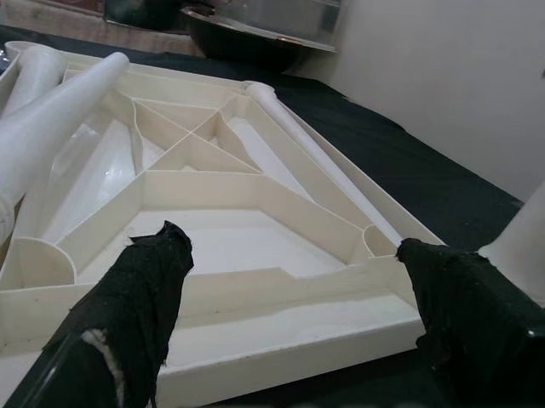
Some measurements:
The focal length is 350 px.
depth to the surface at (311, 380): 17 cm
more remote of the surface at (130, 47) and the surface at (87, 227): The surface at (130, 47)
closer one (the surface at (120, 342), the surface at (209, 118)): The surface at (120, 342)
camera range to the surface at (445, 320): 8 cm
Euclidean distance the surface at (209, 118) to the surface at (311, 380): 29 cm
